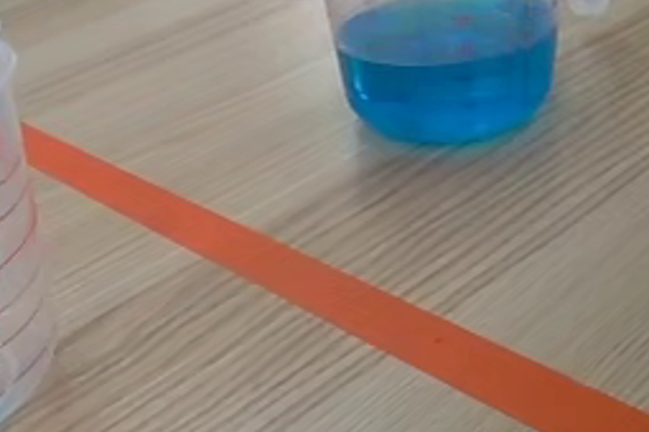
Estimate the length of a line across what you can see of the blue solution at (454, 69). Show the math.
True span ~ 7.4 cm
Opposite edges: (341, 75), (554, 64)
Span in the image = sqrt((554 - 341)**2 + (75 - 64)**2) = 213 px
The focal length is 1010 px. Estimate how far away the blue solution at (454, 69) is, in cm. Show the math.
Depth = focal length * true span / span in the image = 1010 * 7.4 / 213 = 35.1 cm
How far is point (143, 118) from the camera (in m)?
0.421
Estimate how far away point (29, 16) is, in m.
0.578
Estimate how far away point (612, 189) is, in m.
0.313
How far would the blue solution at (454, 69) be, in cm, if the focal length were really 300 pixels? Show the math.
Depth = focal length * true span / span in the image = 300 * 7.4 / 213 = 10.4 cm
